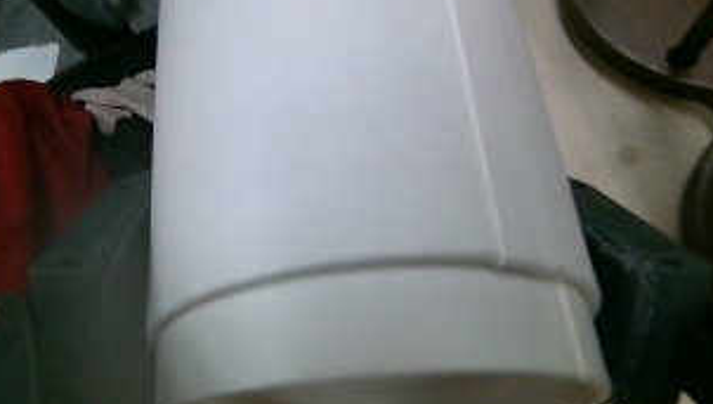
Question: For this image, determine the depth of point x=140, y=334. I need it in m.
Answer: Point x=140, y=334 sits about 0.074m away.

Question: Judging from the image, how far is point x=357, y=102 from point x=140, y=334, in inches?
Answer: Estimated: 1.8in.

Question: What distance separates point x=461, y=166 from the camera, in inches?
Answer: 2.4in or so.

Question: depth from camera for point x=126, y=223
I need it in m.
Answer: Around 0.074m.

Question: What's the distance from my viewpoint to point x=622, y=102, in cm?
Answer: 18.3cm or so.

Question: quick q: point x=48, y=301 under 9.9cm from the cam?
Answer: yes

